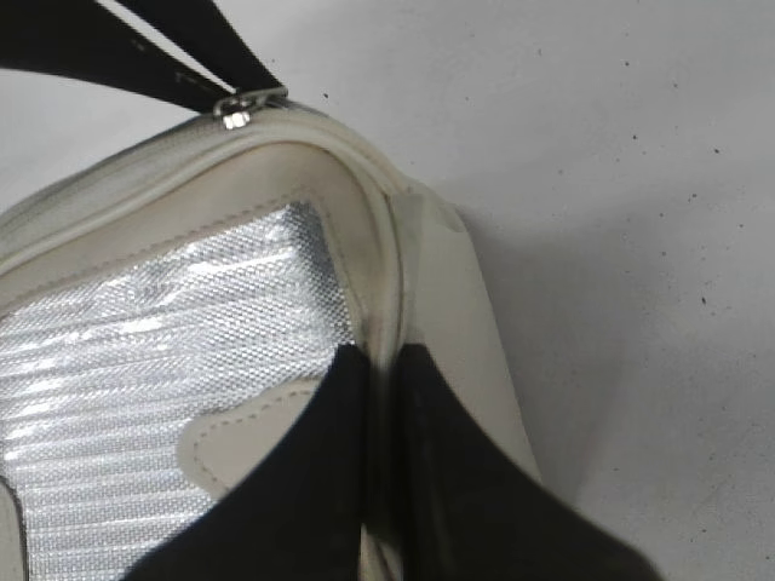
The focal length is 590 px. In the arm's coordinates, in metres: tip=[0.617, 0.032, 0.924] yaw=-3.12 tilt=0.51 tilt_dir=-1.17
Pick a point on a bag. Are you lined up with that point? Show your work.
Bag: at (187, 283)
Going straight down, the gripper lands at: (443, 341)
Gap right in the image ~ -0.057 m
Gap up in the image ~ 0.023 m
Image right, in the arm's axes = (cos(yaw), sin(yaw)) = (cos(-3.12), sin(-3.12)) = (-1.000, -0.022)
Image up, in the arm's axes = (-sin(yaw), cos(yaw)) = (0.022, -1.000)
Move = gap right * image right + gap up * image up = -0.057 * (-1.000, -0.022) + 0.023 * (0.022, -1.000) = (0.058, -0.022) m
Target = tip + move = (0.617, 0.032) + (0.058, -0.022) = (0.675, 0.010) m
Distance to move = sqrt(0.058**2 + (-0.022)**2) = 0.062 m
Lined up (within 0.02 m)? 0.062 >= 0.02, so no
